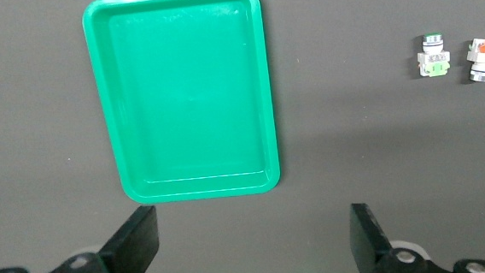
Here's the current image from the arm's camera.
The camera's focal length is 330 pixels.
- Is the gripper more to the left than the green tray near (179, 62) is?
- No.
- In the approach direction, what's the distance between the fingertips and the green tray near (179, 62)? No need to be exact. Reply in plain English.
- Looking down the gripper's axis, the fingertips are behind the green tray near (179, 62) by 37 cm.
